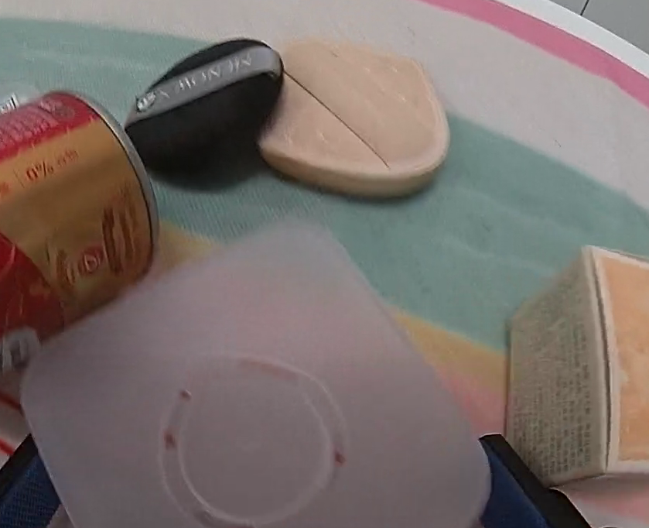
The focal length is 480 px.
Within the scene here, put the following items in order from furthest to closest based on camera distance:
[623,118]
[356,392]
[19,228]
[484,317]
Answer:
[623,118], [484,317], [356,392], [19,228]

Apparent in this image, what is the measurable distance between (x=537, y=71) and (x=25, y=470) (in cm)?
23.9

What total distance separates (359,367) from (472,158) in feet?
0.321

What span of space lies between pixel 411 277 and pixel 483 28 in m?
0.149

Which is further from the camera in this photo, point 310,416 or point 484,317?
point 484,317

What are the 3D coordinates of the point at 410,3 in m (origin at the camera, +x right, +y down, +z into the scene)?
(0.045, -0.127, 0.207)

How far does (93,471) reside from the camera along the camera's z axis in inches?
3.09

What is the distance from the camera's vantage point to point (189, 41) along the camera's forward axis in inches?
6.96

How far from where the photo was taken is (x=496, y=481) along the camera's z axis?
0.093 meters

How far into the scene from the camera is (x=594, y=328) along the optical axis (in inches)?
3.35

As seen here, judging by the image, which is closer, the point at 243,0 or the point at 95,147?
the point at 95,147

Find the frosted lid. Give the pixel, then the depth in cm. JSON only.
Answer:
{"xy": [254, 399], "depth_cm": 9.1}

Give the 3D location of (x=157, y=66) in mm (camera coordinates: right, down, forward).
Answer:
(-63, -79, 168)

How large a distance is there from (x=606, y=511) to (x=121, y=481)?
130 millimetres

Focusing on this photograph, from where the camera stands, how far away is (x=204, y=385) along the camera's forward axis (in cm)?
9.0

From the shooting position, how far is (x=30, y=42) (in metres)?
0.174

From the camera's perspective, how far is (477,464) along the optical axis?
8.8 centimetres

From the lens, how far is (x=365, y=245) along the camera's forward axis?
0.454 feet
